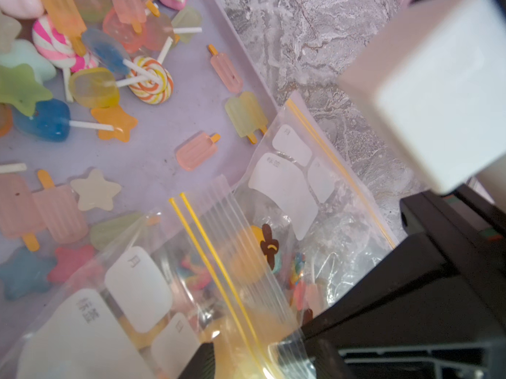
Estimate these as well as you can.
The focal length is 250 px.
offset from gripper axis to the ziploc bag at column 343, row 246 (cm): right: 6.3, down: 2.5
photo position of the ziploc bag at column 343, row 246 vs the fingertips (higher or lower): higher
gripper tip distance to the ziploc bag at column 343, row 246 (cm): 12.6
